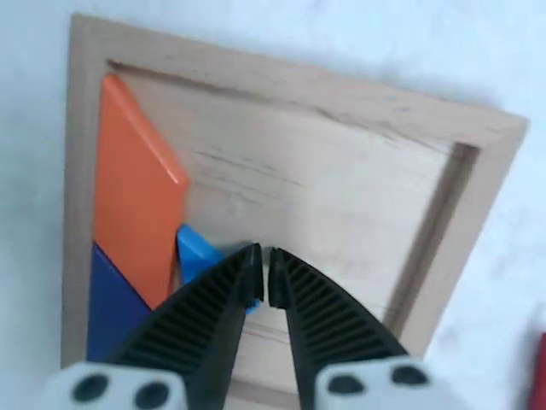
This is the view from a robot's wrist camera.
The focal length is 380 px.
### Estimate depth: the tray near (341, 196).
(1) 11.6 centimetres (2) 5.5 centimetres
(1) 11.6 centimetres

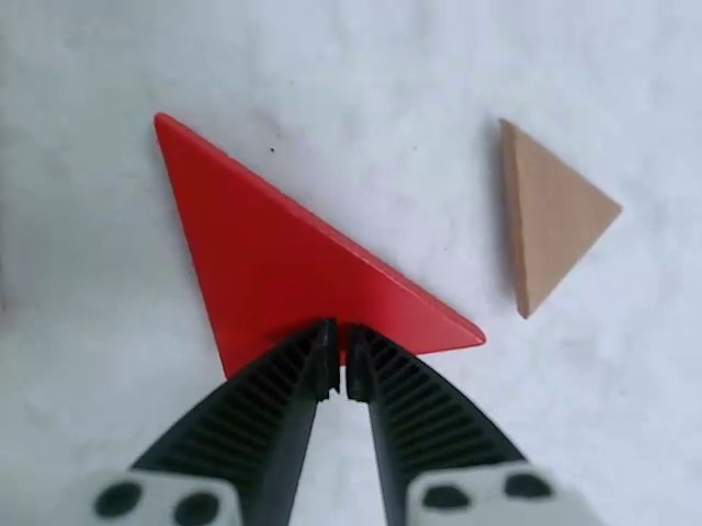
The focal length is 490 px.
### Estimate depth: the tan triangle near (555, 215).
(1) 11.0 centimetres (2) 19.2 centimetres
(1) 11.0 centimetres

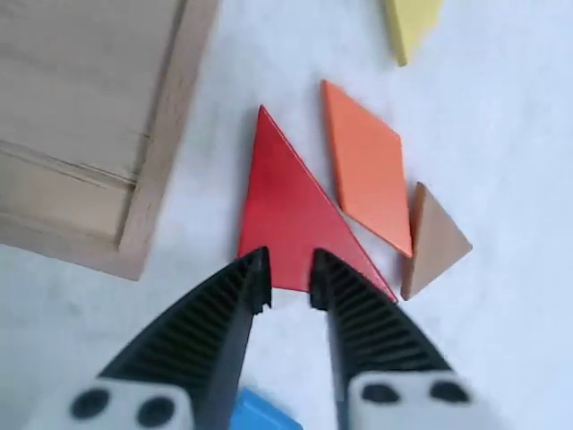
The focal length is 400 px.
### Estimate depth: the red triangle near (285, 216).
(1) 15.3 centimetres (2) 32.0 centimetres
(1) 15.3 centimetres

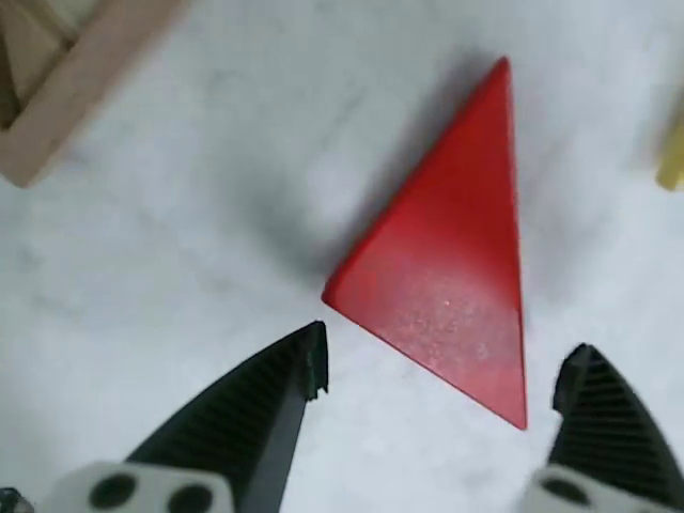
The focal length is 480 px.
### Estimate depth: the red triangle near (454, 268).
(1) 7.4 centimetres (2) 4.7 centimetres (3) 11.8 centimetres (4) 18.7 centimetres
(3) 11.8 centimetres

